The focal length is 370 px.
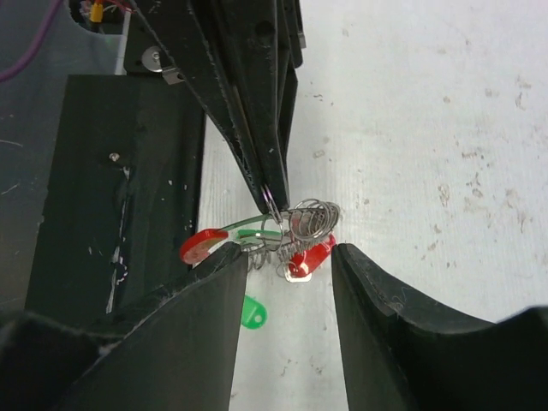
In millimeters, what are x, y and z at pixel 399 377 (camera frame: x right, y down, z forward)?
(21, 29, 60)

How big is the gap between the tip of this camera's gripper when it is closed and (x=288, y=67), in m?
0.104

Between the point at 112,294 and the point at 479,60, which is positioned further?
the point at 479,60

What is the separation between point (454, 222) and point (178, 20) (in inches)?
11.43

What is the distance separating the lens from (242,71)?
150 millimetres

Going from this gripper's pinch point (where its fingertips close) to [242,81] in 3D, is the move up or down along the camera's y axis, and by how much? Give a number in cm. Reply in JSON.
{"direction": "up", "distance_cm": 6.8}

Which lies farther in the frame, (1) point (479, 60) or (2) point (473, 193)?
(1) point (479, 60)

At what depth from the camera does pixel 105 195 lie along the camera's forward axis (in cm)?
34.1

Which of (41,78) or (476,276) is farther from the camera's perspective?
(41,78)

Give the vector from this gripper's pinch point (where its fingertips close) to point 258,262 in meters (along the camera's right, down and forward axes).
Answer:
(-0.019, 0.031, 0.175)

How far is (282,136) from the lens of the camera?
0.194 meters

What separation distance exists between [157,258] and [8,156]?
0.564 feet

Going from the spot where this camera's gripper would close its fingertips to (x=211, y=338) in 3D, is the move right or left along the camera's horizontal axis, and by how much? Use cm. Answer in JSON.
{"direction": "left", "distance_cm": 2.1}

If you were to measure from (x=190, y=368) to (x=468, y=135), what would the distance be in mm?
363

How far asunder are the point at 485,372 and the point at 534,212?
1.206 feet

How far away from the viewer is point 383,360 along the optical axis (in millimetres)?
70

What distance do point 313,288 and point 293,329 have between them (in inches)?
1.47

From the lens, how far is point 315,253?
1.024 ft

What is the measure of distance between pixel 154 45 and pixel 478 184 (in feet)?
1.133

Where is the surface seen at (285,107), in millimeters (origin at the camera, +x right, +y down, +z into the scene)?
(6, -52, 199)

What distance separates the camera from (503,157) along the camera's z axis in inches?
13.68

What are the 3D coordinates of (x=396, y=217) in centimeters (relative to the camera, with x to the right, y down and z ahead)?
(11.2, 1.1, 33.3)

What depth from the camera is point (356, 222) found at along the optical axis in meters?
0.332

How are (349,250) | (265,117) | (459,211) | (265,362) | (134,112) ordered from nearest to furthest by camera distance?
(349,250), (265,117), (265,362), (459,211), (134,112)

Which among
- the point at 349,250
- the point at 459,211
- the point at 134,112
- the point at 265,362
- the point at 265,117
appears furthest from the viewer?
the point at 134,112

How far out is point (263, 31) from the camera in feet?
0.469

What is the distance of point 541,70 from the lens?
1.224 ft
